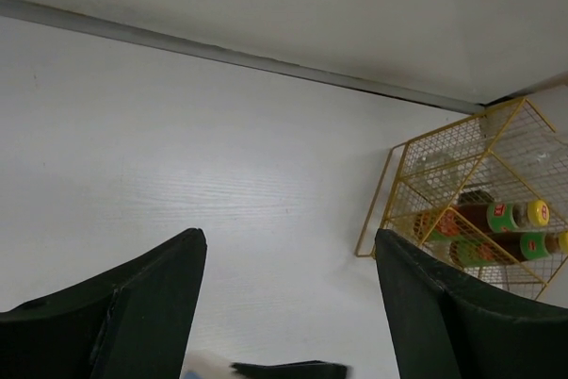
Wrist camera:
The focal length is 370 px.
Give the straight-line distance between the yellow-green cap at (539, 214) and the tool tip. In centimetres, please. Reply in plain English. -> The yellow-green cap at (539, 214) is located 42.3 cm from the end effector's fingertips.
